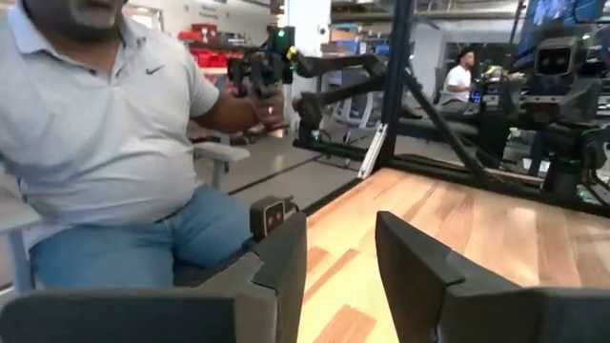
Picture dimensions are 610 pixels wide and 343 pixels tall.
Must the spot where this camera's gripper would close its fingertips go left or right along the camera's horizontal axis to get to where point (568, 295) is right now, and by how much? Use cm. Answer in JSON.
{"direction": "right", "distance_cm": 2.2}

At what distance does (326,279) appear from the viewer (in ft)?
1.205

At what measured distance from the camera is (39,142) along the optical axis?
0.541 metres

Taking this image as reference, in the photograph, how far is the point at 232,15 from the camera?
176.03 inches

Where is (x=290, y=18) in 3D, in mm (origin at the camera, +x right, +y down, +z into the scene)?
(-261, -2257, 4491)

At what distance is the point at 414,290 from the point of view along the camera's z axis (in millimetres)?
79

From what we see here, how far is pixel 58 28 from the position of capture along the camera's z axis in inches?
20.33

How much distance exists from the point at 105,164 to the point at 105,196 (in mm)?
78

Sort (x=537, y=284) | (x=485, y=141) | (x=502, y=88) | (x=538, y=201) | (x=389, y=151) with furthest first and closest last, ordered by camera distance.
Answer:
1. (x=485, y=141)
2. (x=389, y=151)
3. (x=538, y=201)
4. (x=502, y=88)
5. (x=537, y=284)

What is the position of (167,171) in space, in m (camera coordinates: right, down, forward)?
(-0.325, -0.006, 0.713)

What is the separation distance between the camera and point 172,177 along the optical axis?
73.7cm

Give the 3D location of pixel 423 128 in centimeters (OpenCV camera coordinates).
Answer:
(38.8, -15.2, 103.9)

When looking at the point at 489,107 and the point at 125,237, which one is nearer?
the point at 489,107

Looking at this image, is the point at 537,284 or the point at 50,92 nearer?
the point at 537,284

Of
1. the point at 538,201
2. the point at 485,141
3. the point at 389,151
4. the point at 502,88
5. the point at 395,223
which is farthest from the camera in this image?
the point at 485,141

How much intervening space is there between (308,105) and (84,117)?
51.3 centimetres

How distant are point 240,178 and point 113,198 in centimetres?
221.0

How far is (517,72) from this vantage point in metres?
0.504

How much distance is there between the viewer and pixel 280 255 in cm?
7.4

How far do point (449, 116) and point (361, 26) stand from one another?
13.738 ft

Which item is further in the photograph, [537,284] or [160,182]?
[160,182]

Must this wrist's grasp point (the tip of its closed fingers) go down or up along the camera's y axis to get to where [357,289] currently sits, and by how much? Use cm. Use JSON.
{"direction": "down", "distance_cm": 11.4}

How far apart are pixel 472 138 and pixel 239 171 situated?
7.852 feet

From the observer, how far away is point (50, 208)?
0.638m

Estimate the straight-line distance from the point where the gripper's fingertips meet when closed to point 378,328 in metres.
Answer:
0.242

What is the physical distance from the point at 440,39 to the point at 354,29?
1.333m

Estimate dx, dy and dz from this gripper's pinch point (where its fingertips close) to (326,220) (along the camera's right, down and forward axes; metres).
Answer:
(0.019, 0.058, 0.395)
